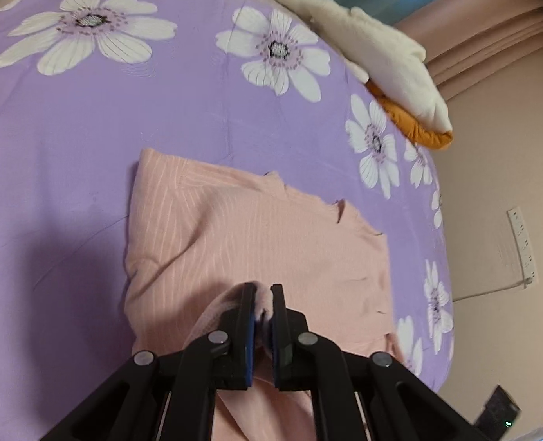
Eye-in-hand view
In terms of depth, which comes first from the camera: the surface at (387,55) or the purple flowered bedspread at (69,139)? Answer: purple flowered bedspread at (69,139)
Tell me the distance between the surface at (387,55) and the surface at (96,121). Give it in centimetres. Roughly is fine. Leave out the unit. Answer: 63
Find the distance between the surface at (236,325) and the camera. Give it in centimetres. Roughly is fine. Leave out the unit. Answer: 8
Based on this photo, what's the distance between the surface at (236,325) and the purple flowered bedspread at (69,139), in centimetres? Roughly is fine. Leave out the unit. Answer: 18
Depth reading at the surface at (234,278), in centimetres? Roughly is fine. Leave out the unit. Answer: 16
Between the surface at (176,88) and the surface at (96,121), which is nearer the lens? Answer: surface at (96,121)
